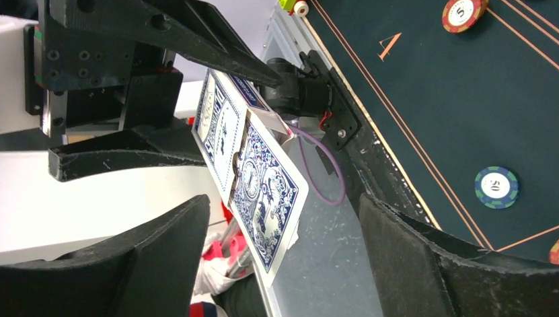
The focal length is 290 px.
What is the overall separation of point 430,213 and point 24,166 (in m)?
2.90

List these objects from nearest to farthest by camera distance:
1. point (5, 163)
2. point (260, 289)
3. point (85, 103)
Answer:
point (85, 103) → point (260, 289) → point (5, 163)

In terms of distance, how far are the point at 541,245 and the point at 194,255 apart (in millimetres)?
324

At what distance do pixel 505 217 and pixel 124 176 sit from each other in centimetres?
270.4

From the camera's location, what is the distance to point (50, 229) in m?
2.06

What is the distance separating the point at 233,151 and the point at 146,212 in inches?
97.21

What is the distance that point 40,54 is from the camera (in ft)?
0.46

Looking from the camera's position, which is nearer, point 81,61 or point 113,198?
point 81,61

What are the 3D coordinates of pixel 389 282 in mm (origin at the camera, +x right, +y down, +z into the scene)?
(39, 43, 100)

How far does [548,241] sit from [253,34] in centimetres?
67.6

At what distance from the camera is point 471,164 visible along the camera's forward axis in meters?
0.32

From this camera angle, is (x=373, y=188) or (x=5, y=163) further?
(x=5, y=163)

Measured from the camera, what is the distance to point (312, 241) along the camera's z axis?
1.927 feet

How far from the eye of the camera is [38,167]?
2.33m

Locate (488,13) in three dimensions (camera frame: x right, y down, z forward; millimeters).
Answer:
(219, -152, 300)

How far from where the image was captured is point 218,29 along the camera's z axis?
19.6 centimetres

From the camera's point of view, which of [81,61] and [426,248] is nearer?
[426,248]

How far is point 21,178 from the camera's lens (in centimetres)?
221.3

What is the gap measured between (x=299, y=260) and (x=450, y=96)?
447mm

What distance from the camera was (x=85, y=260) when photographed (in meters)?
0.06

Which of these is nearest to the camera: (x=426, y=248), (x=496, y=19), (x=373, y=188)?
(x=426, y=248)

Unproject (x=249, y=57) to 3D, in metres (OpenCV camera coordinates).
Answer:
(-0.019, -0.066, 0.193)

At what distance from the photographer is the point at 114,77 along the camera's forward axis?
0.583 feet
